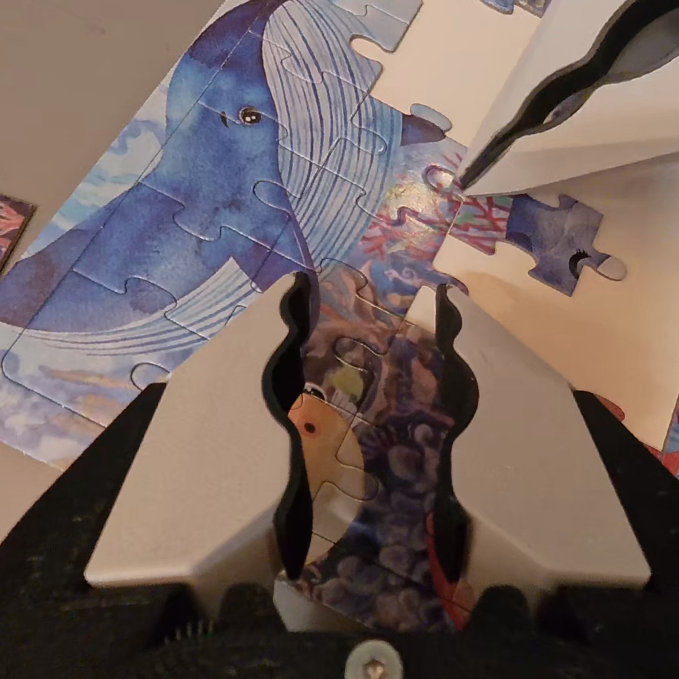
Estimate the real-world distance between the partly built sea-animal puzzle at <200, 154> and the spot at pixel <311, 13>.
(1) 7 centimetres
(2) 14 centimetres
1
farther from camera: the spot at pixel <46, 269> or the spot at pixel <656, 580>?
(1) the spot at pixel <656, 580>
(2) the spot at pixel <46, 269>
2
So how far away from us is the partly built sea-animal puzzle at <200, 154> in this picture?
(1) 33 centimetres
(2) 17 centimetres
(3) 67 centimetres
2
